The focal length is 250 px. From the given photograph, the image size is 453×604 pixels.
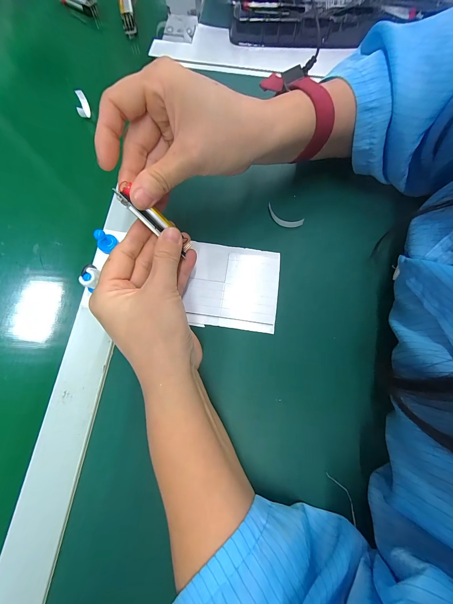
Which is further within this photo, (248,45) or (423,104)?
(248,45)

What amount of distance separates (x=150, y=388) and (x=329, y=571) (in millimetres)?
147

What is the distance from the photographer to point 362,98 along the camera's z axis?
0.196 meters

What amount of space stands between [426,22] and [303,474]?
373mm

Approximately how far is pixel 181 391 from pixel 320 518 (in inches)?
5.71

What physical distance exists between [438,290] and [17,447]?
1207 millimetres

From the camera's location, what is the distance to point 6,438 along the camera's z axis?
84.0 cm

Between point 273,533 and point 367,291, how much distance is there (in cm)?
19.9

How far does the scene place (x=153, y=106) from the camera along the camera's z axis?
6.26 inches

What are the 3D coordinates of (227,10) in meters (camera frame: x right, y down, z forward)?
(0.001, -0.365, 0.313)

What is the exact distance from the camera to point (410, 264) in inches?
7.54

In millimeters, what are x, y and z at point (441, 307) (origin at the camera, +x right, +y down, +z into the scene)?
(143, 4, 166)

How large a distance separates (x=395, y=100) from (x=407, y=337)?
0.185m

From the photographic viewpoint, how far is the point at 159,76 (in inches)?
5.79

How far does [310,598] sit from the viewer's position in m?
0.129

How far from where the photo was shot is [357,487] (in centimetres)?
19.1

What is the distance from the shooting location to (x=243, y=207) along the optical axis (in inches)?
10.69

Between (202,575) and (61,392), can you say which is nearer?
(202,575)

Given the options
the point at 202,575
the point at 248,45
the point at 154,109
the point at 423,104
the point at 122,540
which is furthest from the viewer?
the point at 248,45

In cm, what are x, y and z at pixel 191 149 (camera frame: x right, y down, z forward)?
(-2.3, -9.8, 16.1)

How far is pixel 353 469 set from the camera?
0.645 feet

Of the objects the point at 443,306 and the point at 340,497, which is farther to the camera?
the point at 340,497

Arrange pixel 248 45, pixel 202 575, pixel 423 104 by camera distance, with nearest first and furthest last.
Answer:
1. pixel 202 575
2. pixel 423 104
3. pixel 248 45
